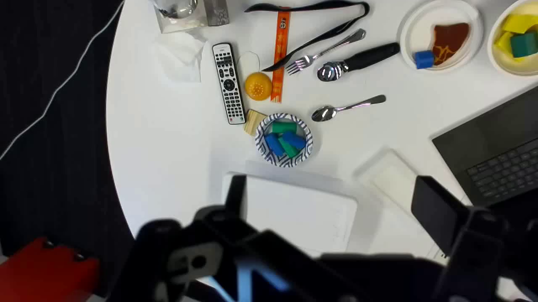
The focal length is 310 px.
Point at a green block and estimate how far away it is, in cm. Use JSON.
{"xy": [292, 151], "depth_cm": 81.1}
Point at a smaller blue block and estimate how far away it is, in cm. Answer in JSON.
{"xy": [271, 137], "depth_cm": 81.2}
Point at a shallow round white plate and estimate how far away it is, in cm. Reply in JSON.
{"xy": [423, 19], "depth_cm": 63.3}
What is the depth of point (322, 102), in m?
0.76
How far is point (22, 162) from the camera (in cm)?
228.8
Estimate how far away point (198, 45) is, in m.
0.78
